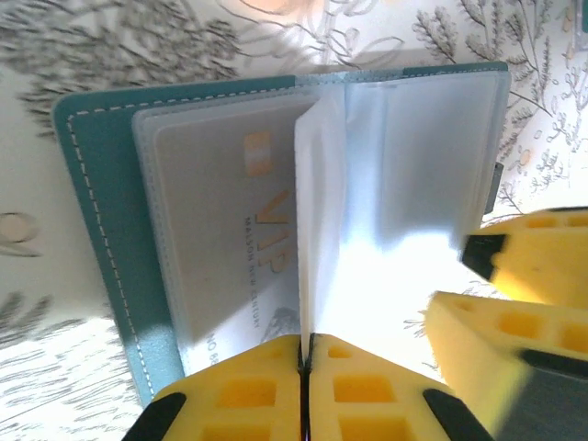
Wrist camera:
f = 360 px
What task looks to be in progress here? Turning a card holder's sleeves
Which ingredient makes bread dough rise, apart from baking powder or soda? Yeast
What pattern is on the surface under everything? It has a line-drawn pattern of leaves and flowers.
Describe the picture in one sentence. Yellow gripper fingers hold a clear plastic sleeve of an open teal card holder with a pale card inside, lying on a floral-patterned surface.
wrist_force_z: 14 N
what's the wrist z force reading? 14 N
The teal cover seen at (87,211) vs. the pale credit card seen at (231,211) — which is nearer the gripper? the pale credit card
